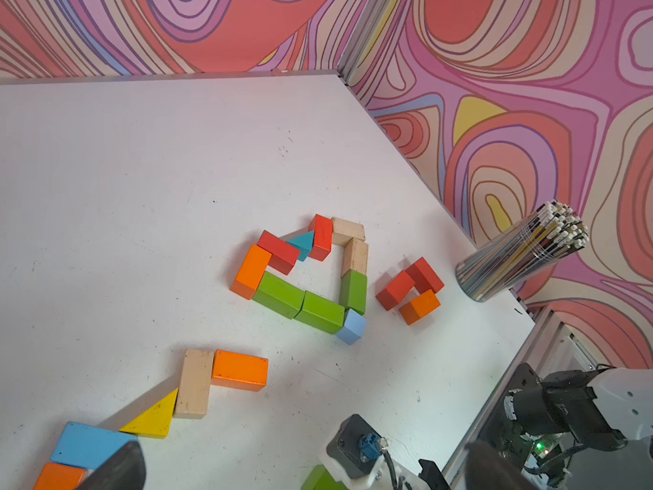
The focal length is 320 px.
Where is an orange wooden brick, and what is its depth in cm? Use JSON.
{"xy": [248, 278], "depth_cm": 40.3}
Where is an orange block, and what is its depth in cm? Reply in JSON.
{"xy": [239, 370], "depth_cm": 34.4}
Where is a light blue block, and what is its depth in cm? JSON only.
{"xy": [88, 444], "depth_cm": 27.0}
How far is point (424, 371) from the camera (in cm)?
48.7
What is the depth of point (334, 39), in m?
0.774
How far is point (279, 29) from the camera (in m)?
0.660
